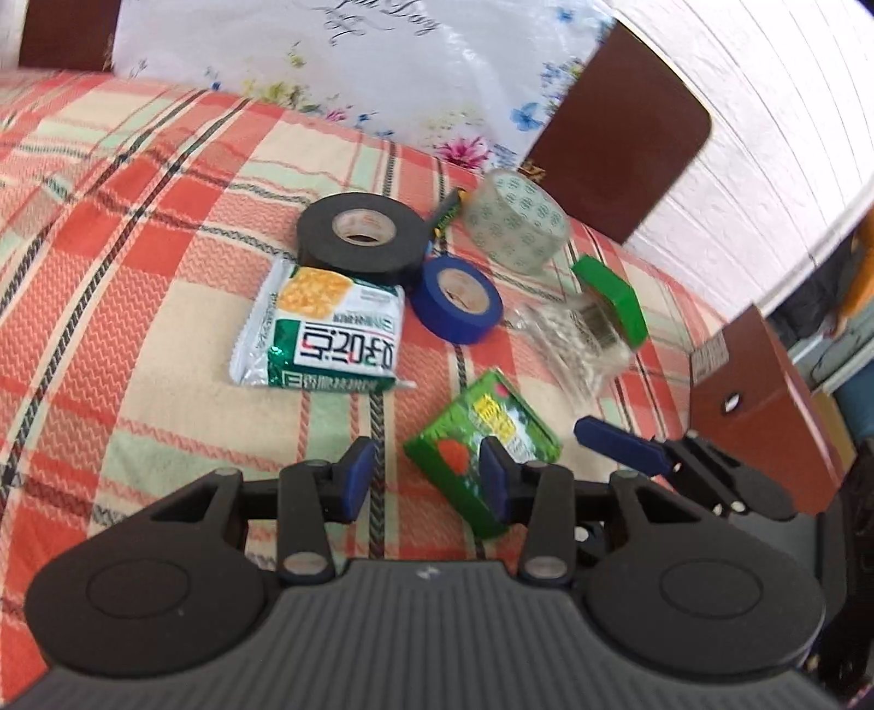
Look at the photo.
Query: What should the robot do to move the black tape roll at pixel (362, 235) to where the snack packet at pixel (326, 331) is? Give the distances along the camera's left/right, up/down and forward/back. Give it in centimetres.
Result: Left: 0.7 cm; down: 5.6 cm; back: 5.1 cm
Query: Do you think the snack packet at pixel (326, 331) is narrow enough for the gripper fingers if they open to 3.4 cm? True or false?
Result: False
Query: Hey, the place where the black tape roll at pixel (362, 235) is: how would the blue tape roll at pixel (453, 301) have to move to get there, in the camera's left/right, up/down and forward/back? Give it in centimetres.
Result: Left: 5.1 cm; up: 3.6 cm; back: 1.3 cm
